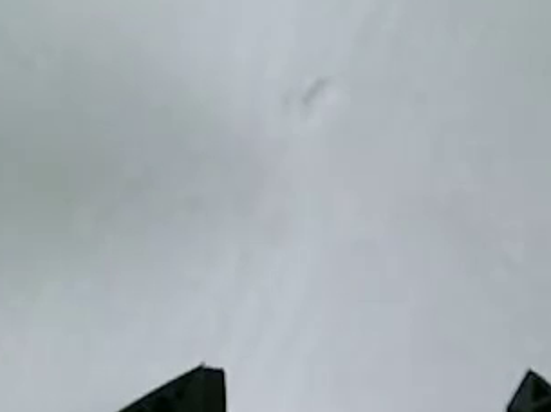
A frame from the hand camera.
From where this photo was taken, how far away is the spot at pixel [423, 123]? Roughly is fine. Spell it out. Twenty centimetres.
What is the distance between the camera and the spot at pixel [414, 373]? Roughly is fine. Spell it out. Nineteen centimetres.
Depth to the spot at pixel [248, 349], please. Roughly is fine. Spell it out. Nineteen centimetres.
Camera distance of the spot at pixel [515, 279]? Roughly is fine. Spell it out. Twenty centimetres.
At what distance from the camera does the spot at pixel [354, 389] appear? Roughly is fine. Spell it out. Nineteen centimetres.
